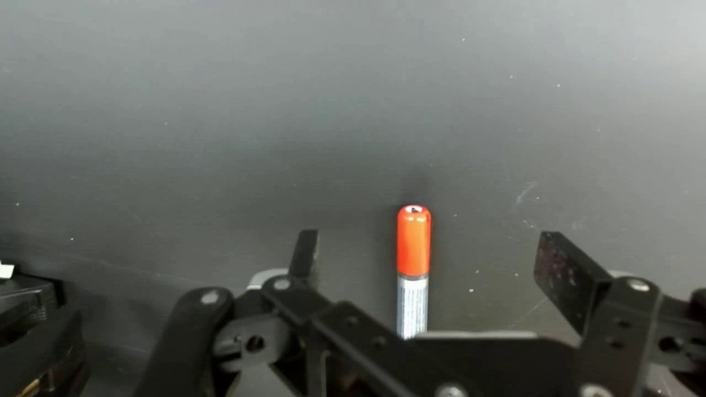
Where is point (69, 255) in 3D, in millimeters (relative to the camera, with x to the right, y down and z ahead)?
(-168, 32, 238)

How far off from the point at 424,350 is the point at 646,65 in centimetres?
20.7

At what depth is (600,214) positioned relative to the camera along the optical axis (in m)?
0.233

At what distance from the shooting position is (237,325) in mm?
108

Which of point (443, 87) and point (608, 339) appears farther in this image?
point (443, 87)

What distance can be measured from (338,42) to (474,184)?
0.105m

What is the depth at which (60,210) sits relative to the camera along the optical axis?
0.229 metres

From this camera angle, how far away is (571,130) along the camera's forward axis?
21.6cm

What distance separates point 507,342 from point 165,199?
0.646 ft

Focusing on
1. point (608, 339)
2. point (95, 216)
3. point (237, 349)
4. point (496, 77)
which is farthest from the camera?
point (95, 216)

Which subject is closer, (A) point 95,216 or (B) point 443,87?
(B) point 443,87

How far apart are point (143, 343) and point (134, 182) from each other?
10.9cm

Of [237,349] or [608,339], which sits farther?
[237,349]

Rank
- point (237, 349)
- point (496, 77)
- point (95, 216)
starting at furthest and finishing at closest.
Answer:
1. point (95, 216)
2. point (496, 77)
3. point (237, 349)

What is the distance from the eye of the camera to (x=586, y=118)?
0.214 meters

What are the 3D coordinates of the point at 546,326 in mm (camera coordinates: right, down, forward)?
(122, 80, 258)

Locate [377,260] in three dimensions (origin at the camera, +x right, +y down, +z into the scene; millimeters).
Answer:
(13, 36, 241)

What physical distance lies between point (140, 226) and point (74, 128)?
62 millimetres

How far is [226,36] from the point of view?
0.654ft

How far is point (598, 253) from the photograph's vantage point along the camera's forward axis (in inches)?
9.49

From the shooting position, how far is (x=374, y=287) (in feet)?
0.811

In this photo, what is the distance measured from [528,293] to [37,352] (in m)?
0.261

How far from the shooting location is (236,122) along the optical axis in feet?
0.700
